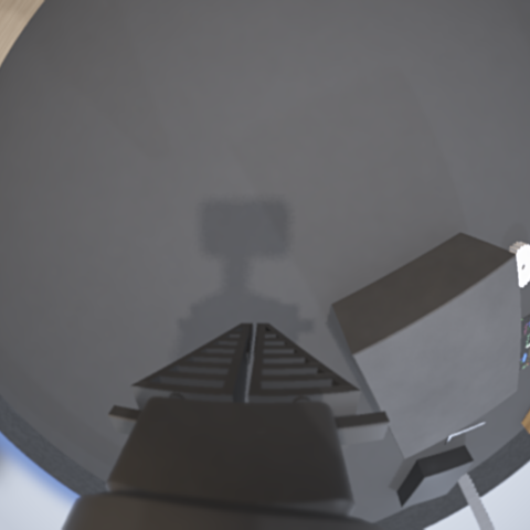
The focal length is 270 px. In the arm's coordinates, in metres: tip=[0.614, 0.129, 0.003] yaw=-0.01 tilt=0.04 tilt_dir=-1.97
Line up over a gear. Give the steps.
Gear: pixel (525, 261)
Where the gripper would land: (260, 288)
Gap right in the picture: about 0.236 m
Gap up in the picture: about 0.023 m
Picture right, in the arm's axes = (cos(yaw), sin(yaw)) = (cos(-0.01), sin(-0.01)) = (1.000, -0.010)
Picture up, in the arm's axes = (-sin(yaw), cos(yaw)) = (0.010, 1.000)
Move = gap right * picture right + gap up * picture up = 0.236 * (1.000, -0.010) + 0.023 * (0.010, 1.000) = (0.236, 0.021) m
Target = tip + move = (0.614, 0.129) + (0.236, 0.021) = (0.850, 0.150) m
Length of the move = sqrt(0.236^2 + 0.021^2) = 0.237 m
Already lined up (within 0.02 m)? 0.237 >= 0.02, so no
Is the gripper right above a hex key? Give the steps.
Hex key: pixel (463, 431)
Where the gripper would land: (260, 288)
Gap right in the picture: about 0.256 m
Gap up in the picture: about -0.214 m
Picture right, in the arm's axes = (cos(yaw), sin(yaw)) = (cos(-0.01), sin(-0.01)) = (1.000, -0.010)
Picture up, in the arm's axes = (-sin(yaw), cos(yaw)) = (0.010, 1.000)
Move = gap right * picture right + gap up * picture up = 0.256 * (1.000, -0.010) + (-0.214) * (0.010, 1.000) = (0.254, -0.217) m
Target = tip + move = (0.614, 0.129) + (0.254, -0.217) = (0.868, -0.088) m
Length of the move = sqrt(0.254^2 + (-0.217)^2) = 0.334 m
Lined up (within 0.02 m)? 0.334 >= 0.02, so no
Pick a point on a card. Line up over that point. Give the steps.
Card: pixel (528, 337)
Where the gripper would land: (260, 288)
Gap right in the picture: about 0.302 m
Gap up in the picture: about -0.072 m
Picture right, in the arm's axes = (cos(yaw), sin(yaw)) = (cos(-0.01), sin(-0.01)) = (1.000, -0.010)
Picture up, in the arm's axes = (-sin(yaw), cos(yaw)) = (0.010, 1.000)
Move = gap right * picture right + gap up * picture up = 0.302 * (1.000, -0.010) + (-0.072) * (0.010, 1.000) = (0.301, -0.075) m
Target = tip + move = (0.614, 0.129) + (0.301, -0.075) = (0.915, 0.054) m
Length of the move = sqrt(0.301^2 + (-0.075)^2) = 0.310 m
Already lined up (within 0.02 m)? 0.310 >= 0.02, so no
